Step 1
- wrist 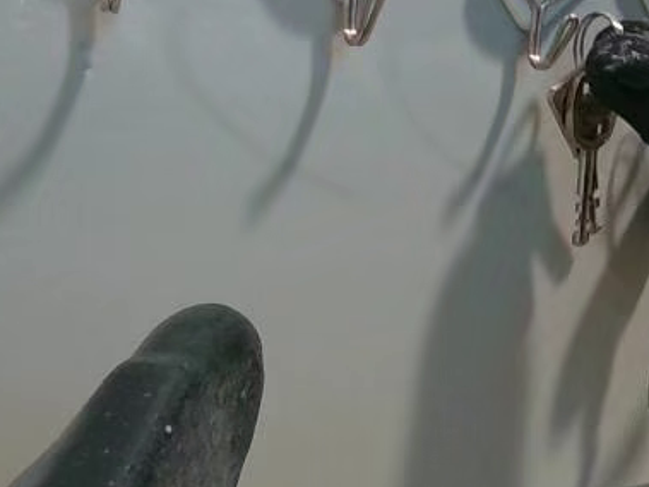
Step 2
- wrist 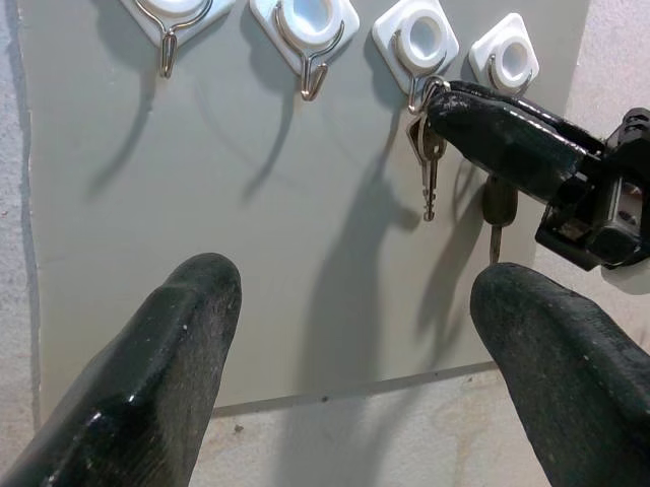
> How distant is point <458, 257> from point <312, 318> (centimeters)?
10.3 centimeters
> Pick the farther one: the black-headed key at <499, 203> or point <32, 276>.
the black-headed key at <499, 203>
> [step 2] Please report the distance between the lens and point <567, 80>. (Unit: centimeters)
26.9 centimeters
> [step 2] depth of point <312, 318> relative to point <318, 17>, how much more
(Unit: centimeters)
4.1 centimeters
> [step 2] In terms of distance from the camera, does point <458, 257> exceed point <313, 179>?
yep
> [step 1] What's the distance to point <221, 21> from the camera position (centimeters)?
19.1 centimeters
